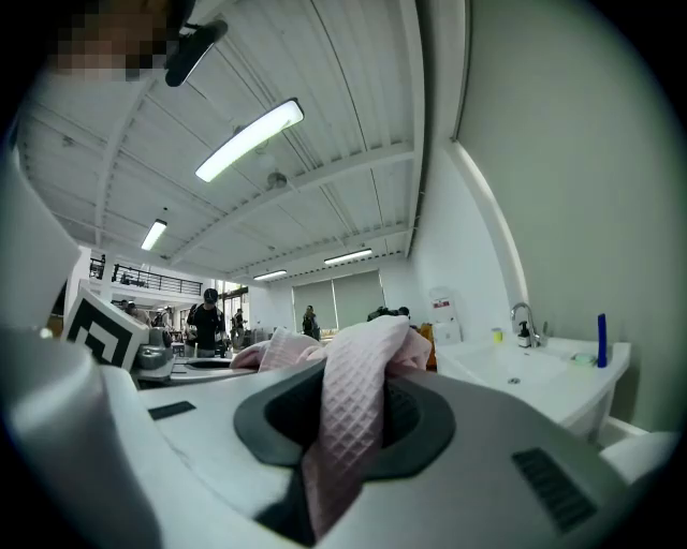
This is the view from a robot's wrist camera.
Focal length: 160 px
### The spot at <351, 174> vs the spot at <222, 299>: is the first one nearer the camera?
Yes

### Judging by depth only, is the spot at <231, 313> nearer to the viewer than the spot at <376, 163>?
No

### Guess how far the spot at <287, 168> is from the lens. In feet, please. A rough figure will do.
Approx. 6 ft

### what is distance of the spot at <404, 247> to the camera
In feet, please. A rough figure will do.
Approx. 15 ft

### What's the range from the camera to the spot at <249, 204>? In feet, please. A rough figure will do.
Approx. 7 ft

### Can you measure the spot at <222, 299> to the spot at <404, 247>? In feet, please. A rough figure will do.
Approx. 22 ft

